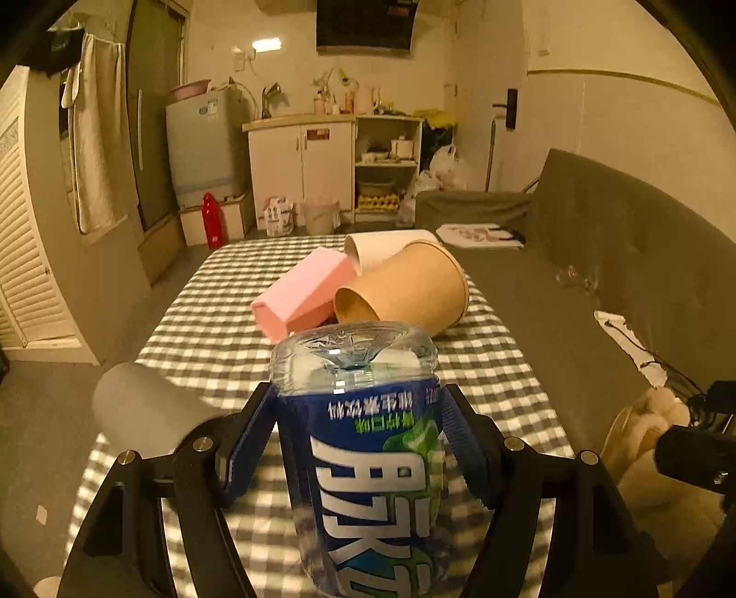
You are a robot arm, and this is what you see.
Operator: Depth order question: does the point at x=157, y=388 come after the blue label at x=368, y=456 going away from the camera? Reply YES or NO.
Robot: YES
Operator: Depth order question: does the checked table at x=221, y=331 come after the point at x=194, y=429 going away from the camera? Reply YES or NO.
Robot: YES
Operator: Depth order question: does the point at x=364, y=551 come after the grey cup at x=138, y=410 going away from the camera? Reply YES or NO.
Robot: NO
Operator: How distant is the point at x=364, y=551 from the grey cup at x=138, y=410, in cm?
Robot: 13.2
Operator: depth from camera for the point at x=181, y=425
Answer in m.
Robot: 0.111
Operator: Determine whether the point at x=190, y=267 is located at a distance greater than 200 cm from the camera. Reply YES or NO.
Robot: NO
